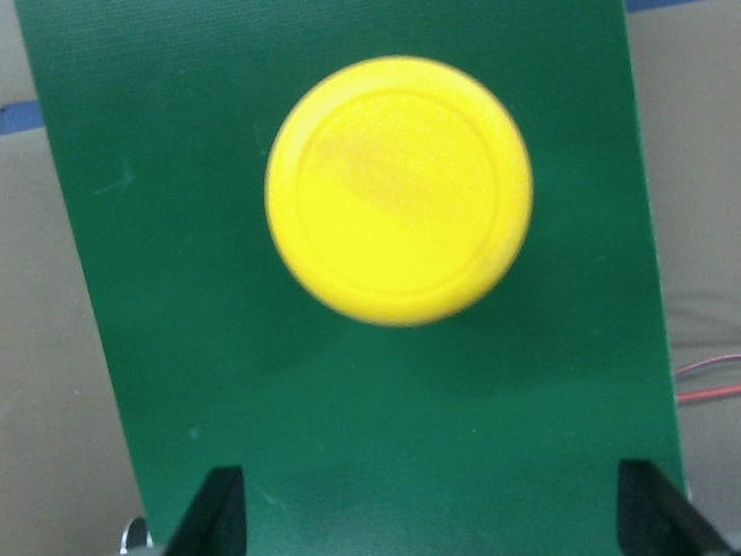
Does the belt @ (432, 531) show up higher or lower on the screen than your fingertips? lower
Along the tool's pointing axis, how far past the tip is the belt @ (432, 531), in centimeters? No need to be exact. 1 centimeter
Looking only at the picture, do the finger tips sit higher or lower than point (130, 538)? higher
